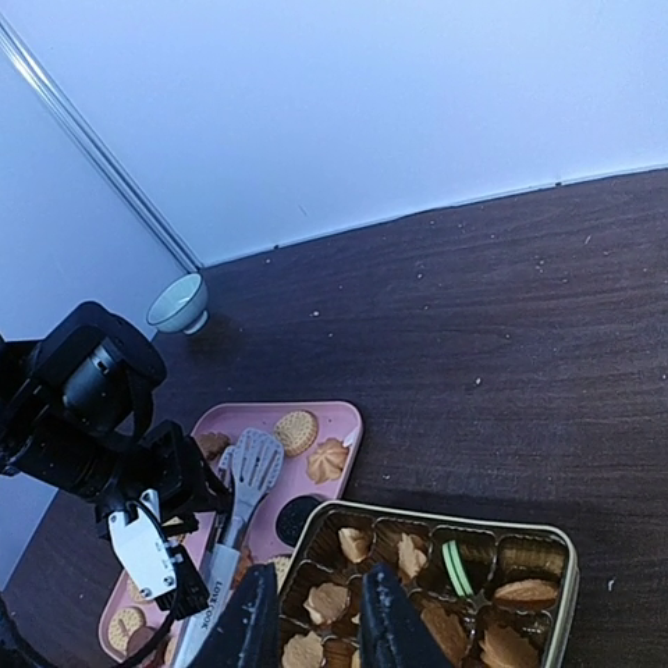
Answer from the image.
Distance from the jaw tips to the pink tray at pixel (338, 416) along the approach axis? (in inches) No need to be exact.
~12 in.
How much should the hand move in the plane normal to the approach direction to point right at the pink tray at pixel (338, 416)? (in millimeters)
Right 24 mm; down 164 mm.
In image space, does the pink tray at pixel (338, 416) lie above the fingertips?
Yes.
